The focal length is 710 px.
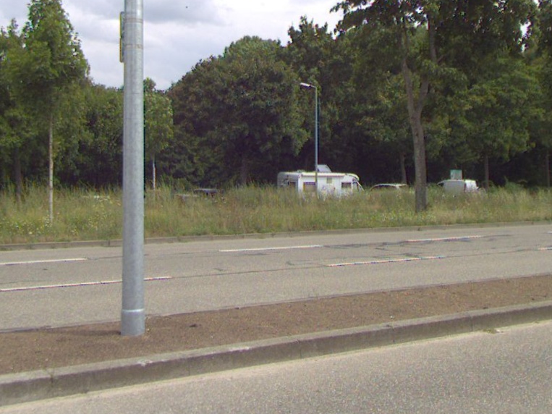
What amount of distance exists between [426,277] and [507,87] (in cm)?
4975

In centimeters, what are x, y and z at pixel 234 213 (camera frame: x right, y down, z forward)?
(-122, 18, 2039)

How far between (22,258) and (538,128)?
195ft

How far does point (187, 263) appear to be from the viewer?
12.2 metres

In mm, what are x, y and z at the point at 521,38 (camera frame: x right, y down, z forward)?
(8856, -5912, 26689)

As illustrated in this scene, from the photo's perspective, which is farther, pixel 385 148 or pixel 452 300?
pixel 385 148

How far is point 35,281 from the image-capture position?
9856mm

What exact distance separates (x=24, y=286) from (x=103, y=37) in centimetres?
489

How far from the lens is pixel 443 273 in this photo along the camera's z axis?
34.9ft

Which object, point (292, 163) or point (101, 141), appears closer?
point (101, 141)

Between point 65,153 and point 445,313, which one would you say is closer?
point 445,313

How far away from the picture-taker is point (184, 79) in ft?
148

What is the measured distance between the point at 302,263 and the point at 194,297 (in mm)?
3971

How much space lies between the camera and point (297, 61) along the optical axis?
5304 cm

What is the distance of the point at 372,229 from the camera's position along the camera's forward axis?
21129 millimetres

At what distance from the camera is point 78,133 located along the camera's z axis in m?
39.6

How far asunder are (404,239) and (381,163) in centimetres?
4373

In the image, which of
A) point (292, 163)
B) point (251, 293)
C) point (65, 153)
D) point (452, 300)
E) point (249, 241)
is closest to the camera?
point (452, 300)

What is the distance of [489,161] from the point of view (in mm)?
73925

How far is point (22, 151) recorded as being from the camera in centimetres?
3616

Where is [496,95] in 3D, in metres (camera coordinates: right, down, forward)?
(17.79, -8.82, 59.81)

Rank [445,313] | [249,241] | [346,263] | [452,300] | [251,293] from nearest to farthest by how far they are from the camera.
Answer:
[445,313]
[452,300]
[251,293]
[346,263]
[249,241]

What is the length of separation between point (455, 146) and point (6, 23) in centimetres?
4076
